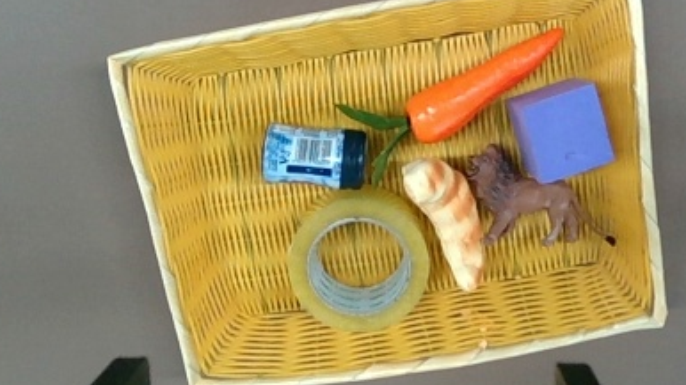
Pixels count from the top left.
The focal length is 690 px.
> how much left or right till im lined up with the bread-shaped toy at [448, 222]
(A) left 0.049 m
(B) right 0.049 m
B
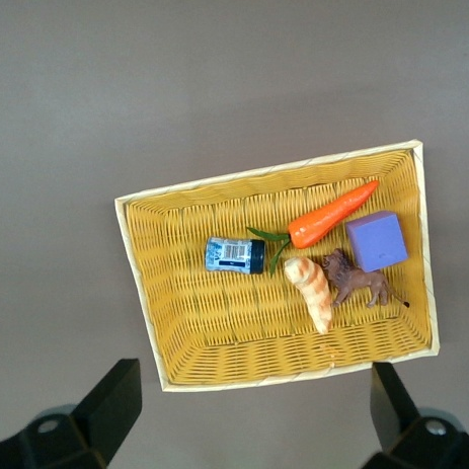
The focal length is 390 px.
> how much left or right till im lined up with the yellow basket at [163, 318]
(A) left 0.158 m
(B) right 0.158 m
A
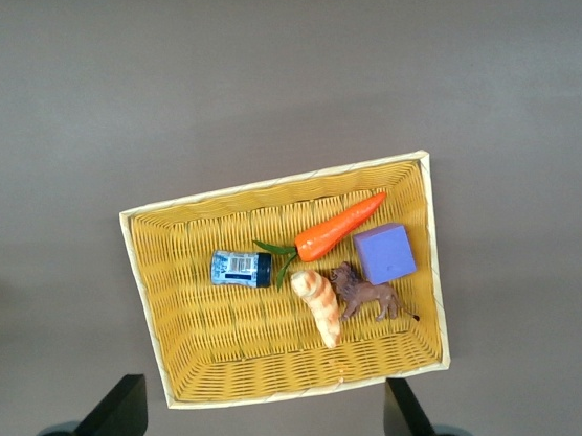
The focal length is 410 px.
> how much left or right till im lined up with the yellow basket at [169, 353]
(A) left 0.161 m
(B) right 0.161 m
A
